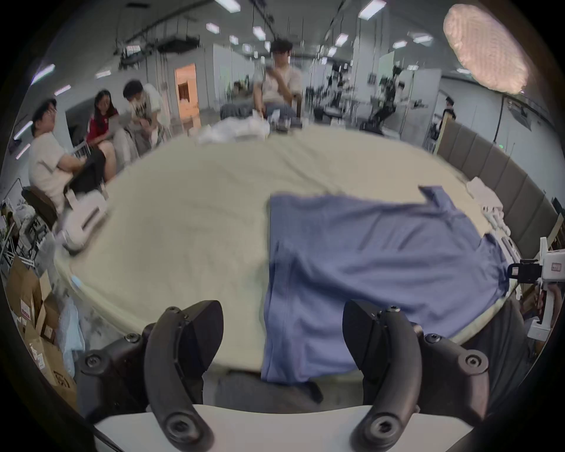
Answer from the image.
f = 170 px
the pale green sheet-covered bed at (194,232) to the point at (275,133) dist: 0.646m
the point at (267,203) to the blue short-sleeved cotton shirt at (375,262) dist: 0.221m
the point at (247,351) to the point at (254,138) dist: 0.710m
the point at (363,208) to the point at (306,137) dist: 0.516m
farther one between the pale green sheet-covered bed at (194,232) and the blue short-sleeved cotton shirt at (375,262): The pale green sheet-covered bed
